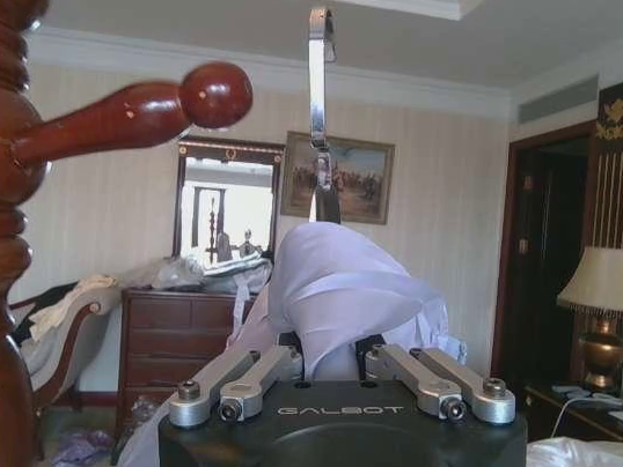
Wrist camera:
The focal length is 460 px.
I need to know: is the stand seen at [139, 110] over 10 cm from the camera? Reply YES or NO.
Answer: YES
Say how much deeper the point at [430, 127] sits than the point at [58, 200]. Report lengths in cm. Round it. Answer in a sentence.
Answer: In this image, the point at [430, 127] is behind the point at [58, 200] by roughly 53 cm.
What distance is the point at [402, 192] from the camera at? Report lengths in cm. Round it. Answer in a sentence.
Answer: The point at [402, 192] has a depth from the camera of 354 cm.
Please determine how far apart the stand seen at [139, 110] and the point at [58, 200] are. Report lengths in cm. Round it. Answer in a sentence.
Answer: The vector from the stand seen at [139, 110] to the point at [58, 200] has a length of 329 cm.
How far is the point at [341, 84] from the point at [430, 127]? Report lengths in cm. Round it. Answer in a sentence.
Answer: The distance separating the point at [341, 84] and the point at [430, 127] is roughly 78 cm.
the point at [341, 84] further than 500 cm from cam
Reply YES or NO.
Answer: NO
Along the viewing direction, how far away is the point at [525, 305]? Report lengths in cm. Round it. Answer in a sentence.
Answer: The image puts the point at [525, 305] at a depth of 361 cm.
